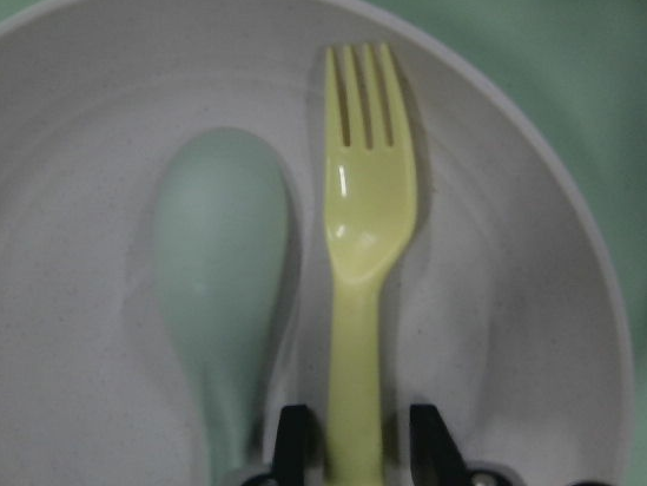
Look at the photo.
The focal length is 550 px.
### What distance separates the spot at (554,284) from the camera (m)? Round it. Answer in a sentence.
The spot at (554,284) appears at a camera distance of 0.13m.

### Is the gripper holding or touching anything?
The black gripper fingers are on either side of the yellow fork's handle, but they don't appear to be closed on it.

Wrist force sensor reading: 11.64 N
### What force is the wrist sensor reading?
The wrist force sensor reads 11.64 N.

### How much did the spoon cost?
Can't tell from the photo.

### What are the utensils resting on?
They are in a round, pale grey plate or shallow bowl, with a green surface around it.

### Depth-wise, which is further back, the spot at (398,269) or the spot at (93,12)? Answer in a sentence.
Out of the spot at (398,269) and the spot at (93,12), the one further from the camera is the spot at (398,269).

